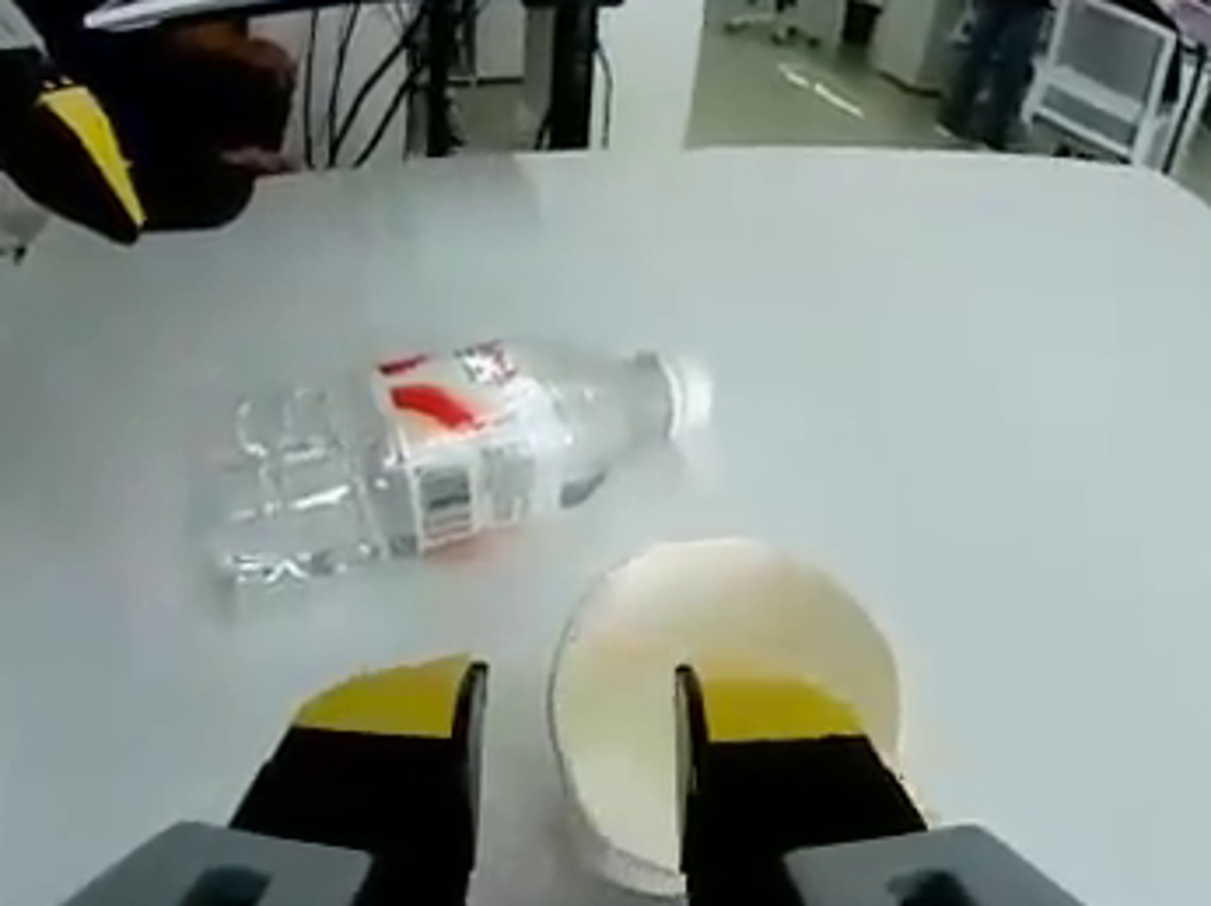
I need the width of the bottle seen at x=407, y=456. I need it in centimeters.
5.6 cm
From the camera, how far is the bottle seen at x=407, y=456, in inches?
8.1 in
